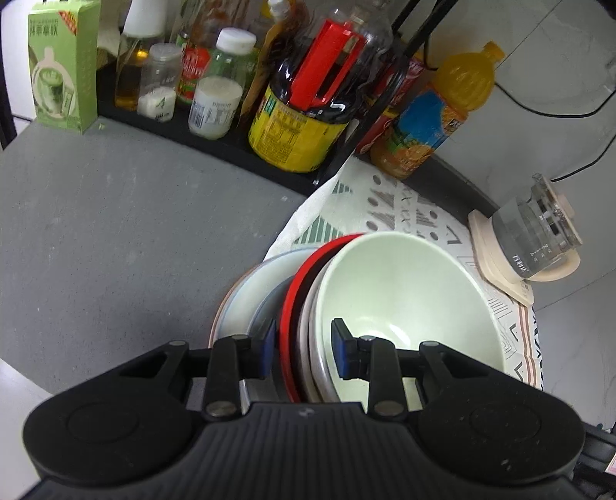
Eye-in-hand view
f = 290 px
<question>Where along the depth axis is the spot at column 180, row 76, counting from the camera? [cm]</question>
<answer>25.7 centimeters</answer>
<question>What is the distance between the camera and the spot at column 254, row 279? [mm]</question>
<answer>214 millimeters</answer>
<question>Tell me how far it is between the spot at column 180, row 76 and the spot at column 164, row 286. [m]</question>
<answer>0.233 meters</answer>
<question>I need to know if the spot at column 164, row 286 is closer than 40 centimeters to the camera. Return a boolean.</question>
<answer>true</answer>
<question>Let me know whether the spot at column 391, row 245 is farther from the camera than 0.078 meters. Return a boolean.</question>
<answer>true</answer>
